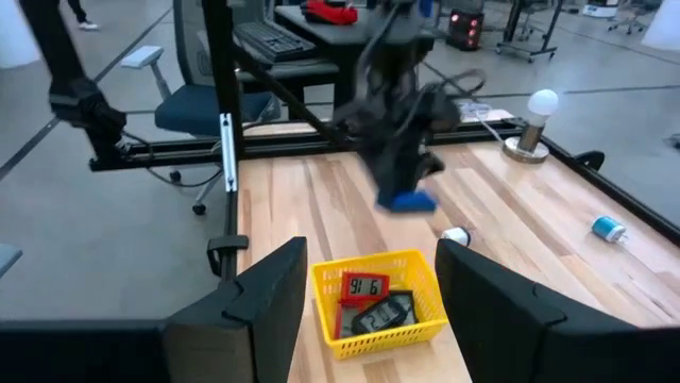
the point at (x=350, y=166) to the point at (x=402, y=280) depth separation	0.256 m.
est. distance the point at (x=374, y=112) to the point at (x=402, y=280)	0.245 m.
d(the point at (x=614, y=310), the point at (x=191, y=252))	1.693 m.
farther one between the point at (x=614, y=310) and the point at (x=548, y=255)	The point at (x=548, y=255).
